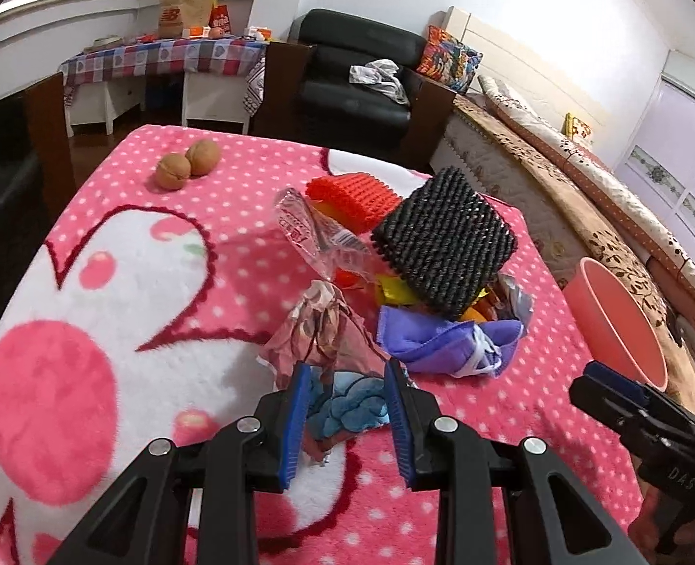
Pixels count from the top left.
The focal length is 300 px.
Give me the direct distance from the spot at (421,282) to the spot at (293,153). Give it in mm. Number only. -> 211
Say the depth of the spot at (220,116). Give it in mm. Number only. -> 1285
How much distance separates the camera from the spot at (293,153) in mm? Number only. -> 300
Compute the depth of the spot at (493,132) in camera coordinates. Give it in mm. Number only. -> 969
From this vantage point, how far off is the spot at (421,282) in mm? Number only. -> 179
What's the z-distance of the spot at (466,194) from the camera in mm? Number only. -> 205
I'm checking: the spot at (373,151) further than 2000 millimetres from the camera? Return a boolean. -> False
